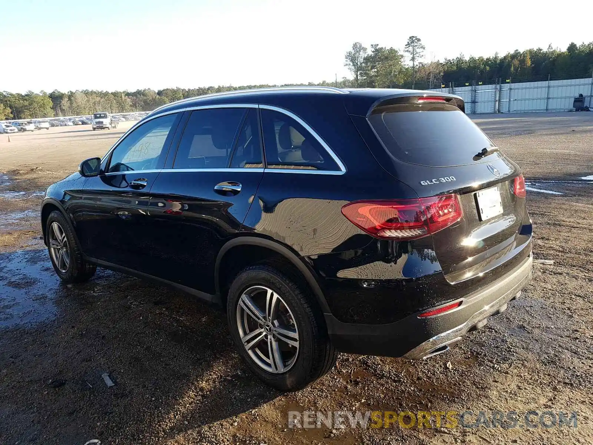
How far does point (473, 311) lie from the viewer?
8.36ft

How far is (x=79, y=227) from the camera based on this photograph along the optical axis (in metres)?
4.63

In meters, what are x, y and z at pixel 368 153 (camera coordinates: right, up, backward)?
(0.40, 0.38, -2.48)

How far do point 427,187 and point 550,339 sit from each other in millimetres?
1930

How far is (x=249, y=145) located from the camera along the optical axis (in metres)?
3.09

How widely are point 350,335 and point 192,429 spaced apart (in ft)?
3.52

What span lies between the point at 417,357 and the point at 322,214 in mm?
943

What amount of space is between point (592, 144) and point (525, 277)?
615 inches

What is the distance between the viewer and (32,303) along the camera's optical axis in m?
4.52

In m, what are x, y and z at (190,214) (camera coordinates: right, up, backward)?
(-0.78, 0.06, -3.29)

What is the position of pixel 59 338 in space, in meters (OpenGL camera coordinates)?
(-1.98, -0.97, -3.77)

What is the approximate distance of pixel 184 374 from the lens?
10.4 feet

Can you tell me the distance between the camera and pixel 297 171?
2.74 metres

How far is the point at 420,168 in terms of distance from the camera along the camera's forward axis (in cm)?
246

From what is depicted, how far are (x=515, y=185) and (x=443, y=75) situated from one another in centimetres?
8230

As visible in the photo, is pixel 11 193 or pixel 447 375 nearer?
pixel 447 375

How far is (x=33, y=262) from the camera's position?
5848 mm

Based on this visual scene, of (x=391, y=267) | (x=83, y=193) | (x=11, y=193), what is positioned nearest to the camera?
(x=391, y=267)

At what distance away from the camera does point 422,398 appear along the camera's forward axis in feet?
9.25

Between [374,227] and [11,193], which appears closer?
[374,227]

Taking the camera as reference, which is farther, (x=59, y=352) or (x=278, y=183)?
(x=59, y=352)

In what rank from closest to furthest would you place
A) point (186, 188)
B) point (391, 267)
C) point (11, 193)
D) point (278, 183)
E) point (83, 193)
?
point (391, 267) → point (278, 183) → point (186, 188) → point (83, 193) → point (11, 193)

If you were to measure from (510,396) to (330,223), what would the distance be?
160cm
